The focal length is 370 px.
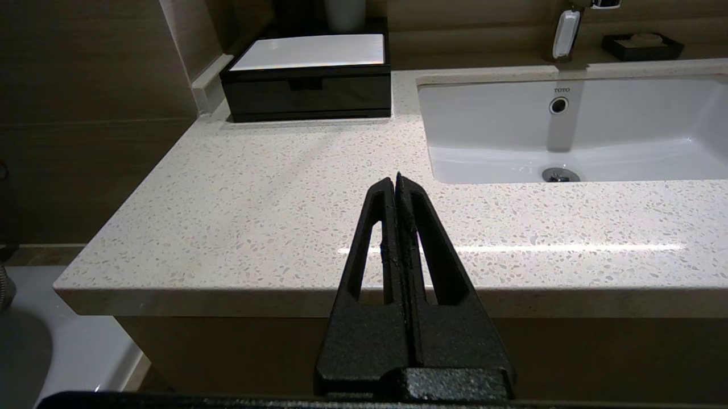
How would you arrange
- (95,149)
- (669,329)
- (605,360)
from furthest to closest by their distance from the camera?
(95,149) → (605,360) → (669,329)

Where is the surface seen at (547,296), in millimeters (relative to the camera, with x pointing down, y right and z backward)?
(63, 136, -271)

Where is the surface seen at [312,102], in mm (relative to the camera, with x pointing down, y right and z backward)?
(-141, -67, -478)

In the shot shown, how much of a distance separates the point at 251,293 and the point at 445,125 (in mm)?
472

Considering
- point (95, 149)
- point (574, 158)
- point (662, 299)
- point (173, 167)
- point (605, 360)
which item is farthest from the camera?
point (574, 158)

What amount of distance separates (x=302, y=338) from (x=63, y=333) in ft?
1.443

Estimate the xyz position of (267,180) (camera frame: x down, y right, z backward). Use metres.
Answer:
(-0.032, -0.103, -0.391)

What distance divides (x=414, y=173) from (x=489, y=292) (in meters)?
0.157

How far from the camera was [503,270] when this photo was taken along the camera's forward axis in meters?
0.281

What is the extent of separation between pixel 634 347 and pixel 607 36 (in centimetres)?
55.7

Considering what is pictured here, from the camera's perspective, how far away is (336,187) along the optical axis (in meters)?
0.374

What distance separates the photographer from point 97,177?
0.610 meters

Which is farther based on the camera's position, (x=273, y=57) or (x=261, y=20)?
(x=261, y=20)

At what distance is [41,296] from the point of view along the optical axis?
591 mm

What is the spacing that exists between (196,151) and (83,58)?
0.212 meters

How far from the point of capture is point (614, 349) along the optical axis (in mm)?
336

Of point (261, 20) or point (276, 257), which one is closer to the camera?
point (276, 257)

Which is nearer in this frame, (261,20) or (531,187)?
(531,187)

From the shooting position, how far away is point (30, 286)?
0.608 metres

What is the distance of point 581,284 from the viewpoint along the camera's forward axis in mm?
266

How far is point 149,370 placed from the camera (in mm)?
515

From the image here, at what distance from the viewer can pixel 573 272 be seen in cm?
27.4

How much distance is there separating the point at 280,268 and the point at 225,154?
207mm
